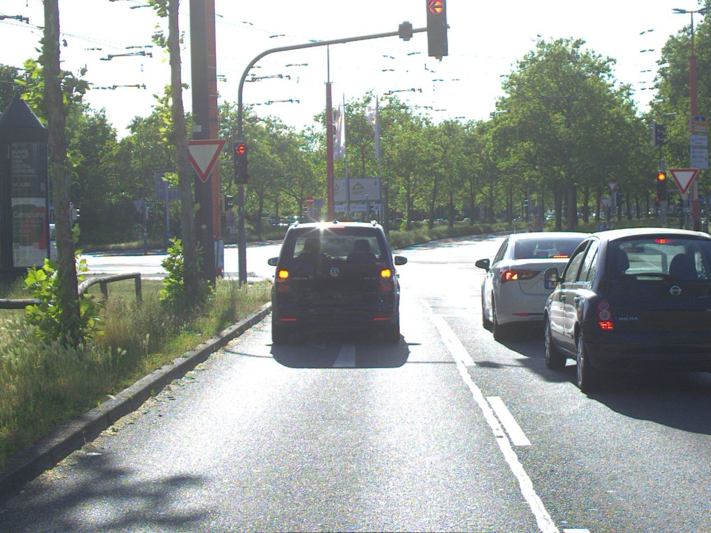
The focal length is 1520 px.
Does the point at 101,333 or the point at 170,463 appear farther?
the point at 101,333

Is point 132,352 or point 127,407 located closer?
point 127,407

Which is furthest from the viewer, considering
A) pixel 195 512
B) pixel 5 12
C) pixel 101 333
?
pixel 5 12

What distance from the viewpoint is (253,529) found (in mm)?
7783

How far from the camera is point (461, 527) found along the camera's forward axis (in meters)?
7.98

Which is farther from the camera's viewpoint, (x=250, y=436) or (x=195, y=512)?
(x=250, y=436)

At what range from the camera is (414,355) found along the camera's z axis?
18.4m

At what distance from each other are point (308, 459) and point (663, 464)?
7.62 ft

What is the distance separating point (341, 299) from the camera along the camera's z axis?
782 inches

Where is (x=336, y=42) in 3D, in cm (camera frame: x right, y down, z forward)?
(-36, -432, 2950)

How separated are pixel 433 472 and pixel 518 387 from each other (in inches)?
200

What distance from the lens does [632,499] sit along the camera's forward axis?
342 inches

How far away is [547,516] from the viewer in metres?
8.12

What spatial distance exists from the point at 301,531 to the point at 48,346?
18.6 feet

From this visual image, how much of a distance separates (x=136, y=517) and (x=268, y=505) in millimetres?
758

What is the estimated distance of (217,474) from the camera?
9.37 meters

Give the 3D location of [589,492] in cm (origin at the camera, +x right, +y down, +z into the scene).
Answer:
(137, 132, 893)

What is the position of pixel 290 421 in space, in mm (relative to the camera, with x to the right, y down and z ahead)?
(-516, 1228, 12115)

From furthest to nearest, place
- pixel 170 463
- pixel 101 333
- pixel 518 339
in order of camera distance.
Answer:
pixel 518 339
pixel 101 333
pixel 170 463

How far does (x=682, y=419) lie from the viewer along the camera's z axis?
12.3 meters

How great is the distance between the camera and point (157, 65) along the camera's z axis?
39250 mm

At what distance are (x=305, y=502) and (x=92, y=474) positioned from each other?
5.46ft

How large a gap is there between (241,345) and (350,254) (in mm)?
1863
